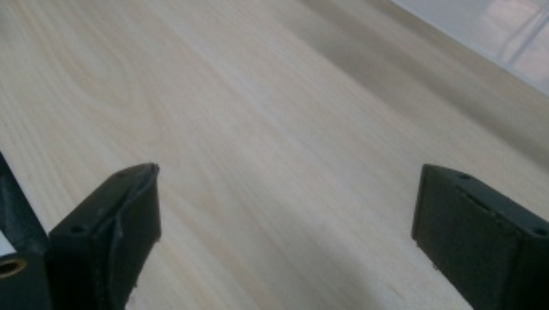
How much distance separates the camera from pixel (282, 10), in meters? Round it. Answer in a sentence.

The range from the camera to pixel (282, 10) is 0.20 m.

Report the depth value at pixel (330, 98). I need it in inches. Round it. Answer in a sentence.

From the lens, pixel (330, 98) is about 7 in away.

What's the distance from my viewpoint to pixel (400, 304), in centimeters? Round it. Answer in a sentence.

Pixel (400, 304) appears at a camera distance of 13 cm.

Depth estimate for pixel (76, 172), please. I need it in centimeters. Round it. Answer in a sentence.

Seen from the camera, pixel (76, 172) lies at a depth of 16 cm.

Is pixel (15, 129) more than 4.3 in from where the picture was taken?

Yes.

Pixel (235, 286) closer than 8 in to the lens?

Yes.

